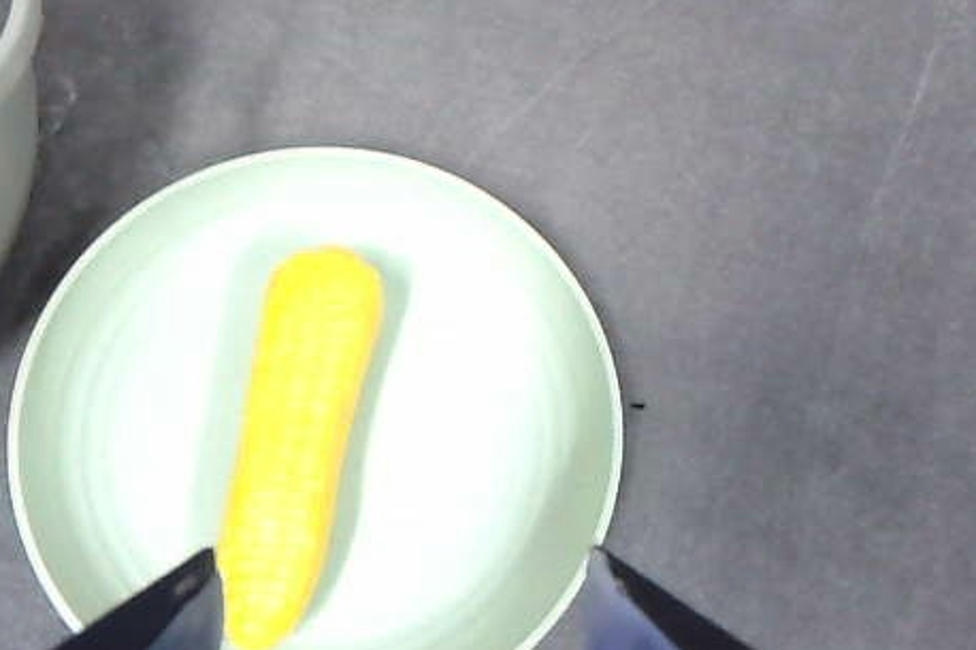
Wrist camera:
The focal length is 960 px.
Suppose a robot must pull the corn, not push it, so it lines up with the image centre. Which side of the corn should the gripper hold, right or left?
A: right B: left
A: right
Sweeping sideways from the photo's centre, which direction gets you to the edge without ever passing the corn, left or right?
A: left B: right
B: right
